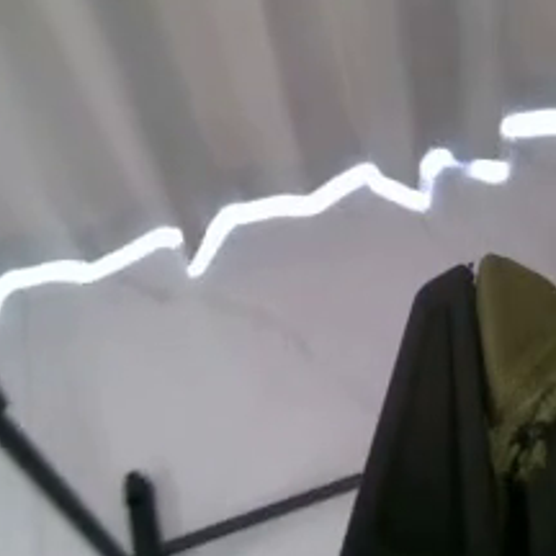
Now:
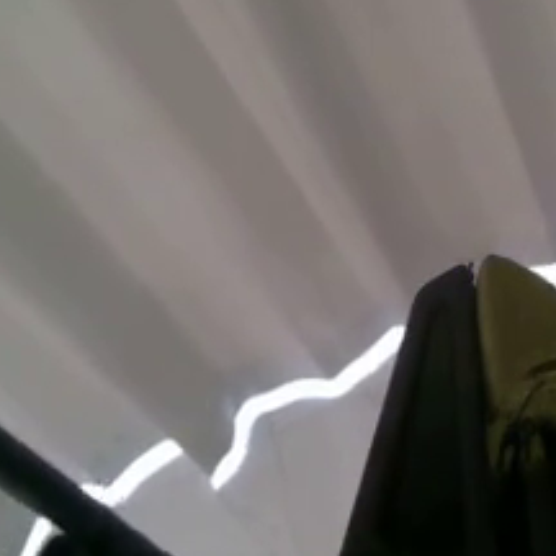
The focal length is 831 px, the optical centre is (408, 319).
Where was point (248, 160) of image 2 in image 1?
[34, 34]
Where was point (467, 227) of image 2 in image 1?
[232, 149]
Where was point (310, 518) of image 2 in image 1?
[46, 380]
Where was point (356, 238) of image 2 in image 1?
[127, 129]
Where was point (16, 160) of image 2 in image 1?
out of view
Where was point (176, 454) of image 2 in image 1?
out of view
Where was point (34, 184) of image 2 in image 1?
out of view
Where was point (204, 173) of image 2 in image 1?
out of view
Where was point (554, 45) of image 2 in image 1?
out of view
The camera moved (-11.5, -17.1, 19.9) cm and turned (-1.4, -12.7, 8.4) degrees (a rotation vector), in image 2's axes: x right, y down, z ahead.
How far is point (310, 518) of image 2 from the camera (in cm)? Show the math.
In image 1: (46, 380)
Lens distortion: small
Corrected for the turn = (46, 380) rotated by (1.4, 12.7, -8.4) degrees = (259, 392)
Disparity in y = 392 - 518 = -126 px
Pixels from centre = 392 - 319 = 73 px
Depth = (focal length · move down - pixels from centre · move ahead) / disparity = (831 · (-17.1) - 73 · 19.9) / (-126) = (-14210.1 - 1452.7) / (-126) = -15662.8 / (-126) = 124.3 cm
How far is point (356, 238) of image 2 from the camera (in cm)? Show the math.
In image 1: (127, 129)
Lens distortion: small
Corrected for the turn = (127, 129) rotated by (1.4, 12.7, -8.4) degrees = (295, 146)
Disparity in y = 146 - 238 = -92 px
Pixels from centre = 146 - 319 = -173 px
Depth = (focal length · move down - pixels from centre · move ahead) / disparity = (831 · (-17.1) - (-173) · 19.9) / (-92) = (-14210.1 - (-3442.7)) / (-92) = -10767.4 / (-92) = 117.0 cm
